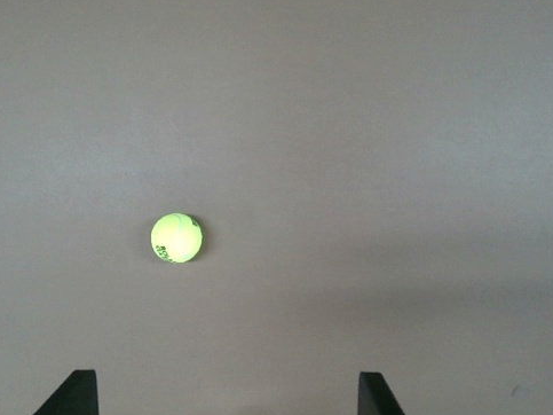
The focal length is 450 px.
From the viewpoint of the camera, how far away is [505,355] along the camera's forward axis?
0.658 m

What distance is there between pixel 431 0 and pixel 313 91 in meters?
0.206

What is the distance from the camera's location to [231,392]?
0.644 metres

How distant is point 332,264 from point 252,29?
0.351 meters

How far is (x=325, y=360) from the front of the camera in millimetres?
648

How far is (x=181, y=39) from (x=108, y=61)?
0.355 feet

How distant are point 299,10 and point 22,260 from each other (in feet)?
1.756

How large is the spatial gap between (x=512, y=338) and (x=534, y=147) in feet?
0.918

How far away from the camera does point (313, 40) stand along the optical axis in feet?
2.084

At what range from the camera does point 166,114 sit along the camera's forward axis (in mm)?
630

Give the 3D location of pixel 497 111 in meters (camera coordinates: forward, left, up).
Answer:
(0.648, -0.312, 0.135)

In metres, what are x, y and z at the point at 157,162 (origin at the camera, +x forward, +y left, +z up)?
(0.631, 0.171, 0.064)

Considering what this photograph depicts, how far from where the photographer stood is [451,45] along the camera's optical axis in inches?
25.30

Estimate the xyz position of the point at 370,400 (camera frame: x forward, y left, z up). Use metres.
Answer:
(0.134, -0.029, -0.059)

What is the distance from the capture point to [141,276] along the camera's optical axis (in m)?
0.634

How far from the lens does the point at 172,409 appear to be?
2.106ft

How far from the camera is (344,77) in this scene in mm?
638

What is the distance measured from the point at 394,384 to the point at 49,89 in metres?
0.659
